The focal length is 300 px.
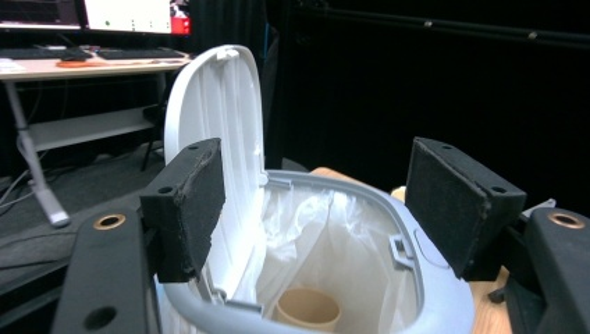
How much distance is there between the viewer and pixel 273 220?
1.016 ft

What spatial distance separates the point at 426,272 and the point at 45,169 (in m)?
2.317

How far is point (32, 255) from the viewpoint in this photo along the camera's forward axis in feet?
4.266

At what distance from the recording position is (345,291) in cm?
32.6

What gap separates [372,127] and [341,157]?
25.7 centimetres

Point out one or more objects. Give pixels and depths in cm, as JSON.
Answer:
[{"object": "white liner bag", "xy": [327, 235], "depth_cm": 31.2}, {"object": "tan cup", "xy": [309, 309], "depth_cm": 33.8}]

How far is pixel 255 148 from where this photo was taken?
0.927 ft

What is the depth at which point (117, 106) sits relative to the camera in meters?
1.989

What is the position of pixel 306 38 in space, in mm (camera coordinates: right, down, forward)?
(60, -664, 1551)

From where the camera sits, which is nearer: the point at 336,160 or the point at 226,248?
the point at 226,248

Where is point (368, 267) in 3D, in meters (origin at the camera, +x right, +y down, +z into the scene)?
(0.072, 0.099, 0.298)

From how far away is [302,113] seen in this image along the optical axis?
67.54 inches

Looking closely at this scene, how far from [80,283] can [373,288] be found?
0.285m

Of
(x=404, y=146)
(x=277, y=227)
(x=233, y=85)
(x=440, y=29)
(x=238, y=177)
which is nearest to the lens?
(x=233, y=85)

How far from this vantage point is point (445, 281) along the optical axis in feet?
0.665

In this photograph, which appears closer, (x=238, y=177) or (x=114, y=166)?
(x=238, y=177)

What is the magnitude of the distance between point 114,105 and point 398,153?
1.794 metres

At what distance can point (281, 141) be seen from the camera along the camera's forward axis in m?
1.836
